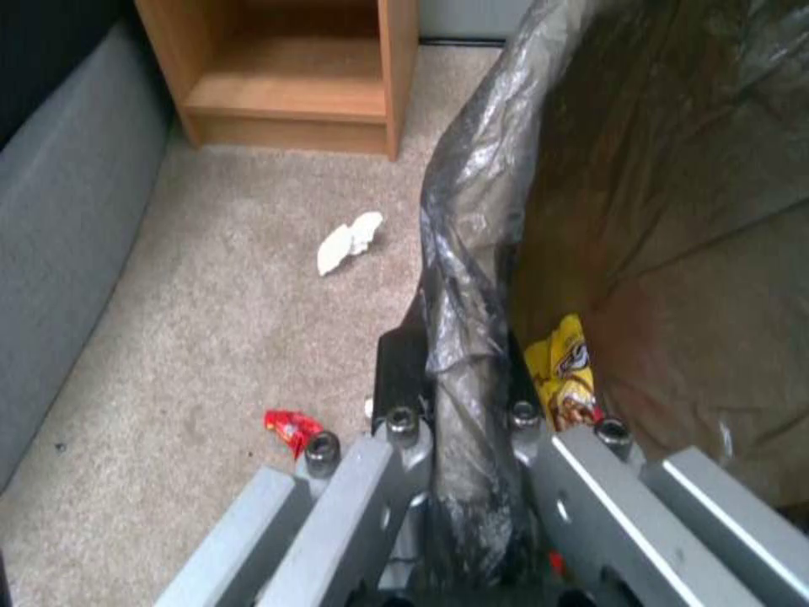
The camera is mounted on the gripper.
How long do you think the white scrap seen at (x=346, y=241) is?
a) 11 centimeters b) 5 centimeters
a)
